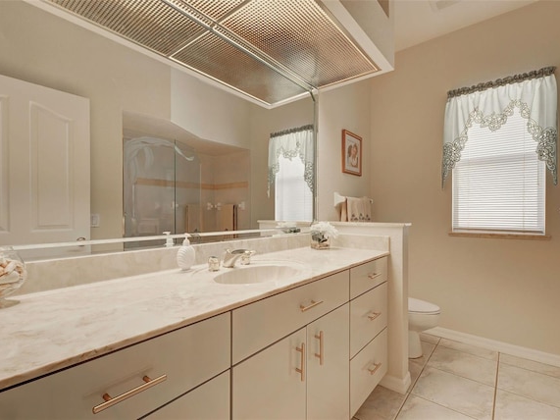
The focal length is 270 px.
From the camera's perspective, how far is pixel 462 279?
2.36 meters

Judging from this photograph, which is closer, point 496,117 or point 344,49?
point 344,49

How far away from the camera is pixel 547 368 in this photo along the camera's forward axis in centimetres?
194

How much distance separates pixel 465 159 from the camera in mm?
2355

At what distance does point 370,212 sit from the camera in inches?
102

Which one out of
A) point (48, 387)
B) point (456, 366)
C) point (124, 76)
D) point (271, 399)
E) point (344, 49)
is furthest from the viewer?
point (456, 366)

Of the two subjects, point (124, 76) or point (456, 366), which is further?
point (456, 366)

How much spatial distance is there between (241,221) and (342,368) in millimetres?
862

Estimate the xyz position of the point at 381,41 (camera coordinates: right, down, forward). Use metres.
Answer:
(0.62, -1.02, 1.65)

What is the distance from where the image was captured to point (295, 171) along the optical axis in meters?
1.88

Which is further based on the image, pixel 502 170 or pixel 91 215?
pixel 502 170

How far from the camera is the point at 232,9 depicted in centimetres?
125

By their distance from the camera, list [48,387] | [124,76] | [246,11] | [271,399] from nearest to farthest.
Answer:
1. [48,387]
2. [271,399]
3. [124,76]
4. [246,11]

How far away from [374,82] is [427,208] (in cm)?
141

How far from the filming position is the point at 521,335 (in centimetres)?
211

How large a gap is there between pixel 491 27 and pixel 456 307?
2366 millimetres

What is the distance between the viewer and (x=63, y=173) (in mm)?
888

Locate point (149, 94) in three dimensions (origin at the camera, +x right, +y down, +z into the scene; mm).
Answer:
(-531, -469, 1108)

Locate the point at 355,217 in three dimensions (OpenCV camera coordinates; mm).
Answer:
(633, 62, 2276)

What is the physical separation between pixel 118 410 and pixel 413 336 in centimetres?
214

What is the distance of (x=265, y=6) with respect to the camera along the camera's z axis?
1.27 meters

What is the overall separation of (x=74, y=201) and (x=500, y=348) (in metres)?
2.99

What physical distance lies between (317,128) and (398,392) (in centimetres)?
186
